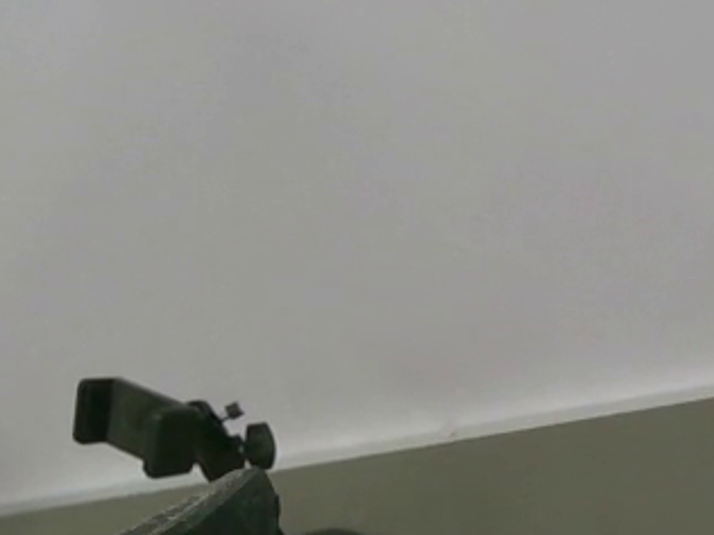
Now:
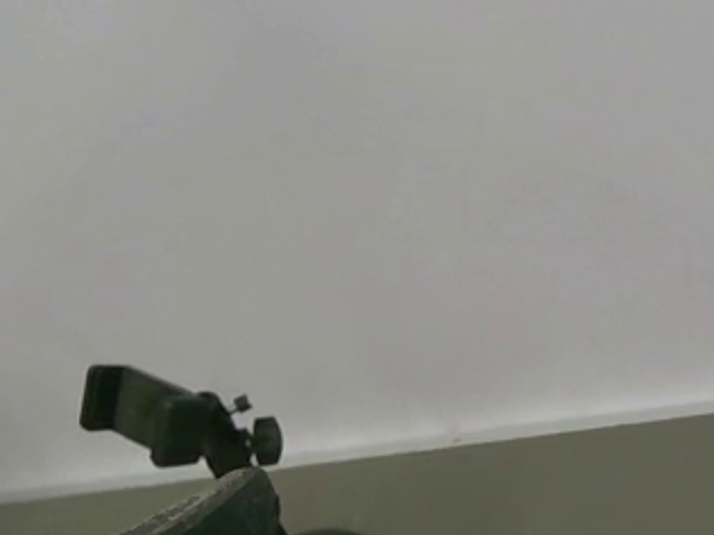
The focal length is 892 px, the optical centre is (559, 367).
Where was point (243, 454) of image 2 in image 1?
[237, 459]
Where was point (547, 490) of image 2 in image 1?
[544, 482]
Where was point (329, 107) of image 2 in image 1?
[309, 109]
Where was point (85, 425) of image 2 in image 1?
[78, 438]
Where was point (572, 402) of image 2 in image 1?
[566, 392]
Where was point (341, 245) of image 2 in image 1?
[328, 246]
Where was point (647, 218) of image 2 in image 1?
[632, 207]
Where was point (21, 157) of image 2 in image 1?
[5, 172]
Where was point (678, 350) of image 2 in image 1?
[670, 336]
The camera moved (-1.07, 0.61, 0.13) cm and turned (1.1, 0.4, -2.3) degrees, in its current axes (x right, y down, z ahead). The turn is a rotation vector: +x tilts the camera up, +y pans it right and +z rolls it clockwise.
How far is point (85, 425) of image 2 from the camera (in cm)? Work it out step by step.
Same point in image 1: (78, 438)
Lens distortion: small
Without the rotation = (78, 438) rotated by (-1.1, -0.4, 2.3) degrees = (66, 436)
Parallax in x = 66 - 85 = -19 px
Pixels from centre = 66 - 559 = -493 px
Depth = (focal length × move right - pixels from centre × move ahead) / parallax = (892 × (-1.07) - (-493) × 0.13) / (-19) = (-954.44 - (-64.09)) / (-19) = -890.35 / (-19) = 46.9 cm
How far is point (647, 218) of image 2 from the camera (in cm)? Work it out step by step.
Same point in image 1: (632, 207)
Lens distortion: small
Without the rotation = (632, 207) rotated by (-1.1, -0.4, 2.3) degrees = (632, 228)
Parallax in x = 632 - 647 = -15 px
Pixels from centre = 632 - 559 = 73 px
Depth = (focal length × move right - pixels from centre × move ahead) / parallax = (892 × (-1.07) - 73 × 0.13) / (-15) = (-954.44 - 9.49) / (-15) = -963.93 / (-15) = 64.3 cm
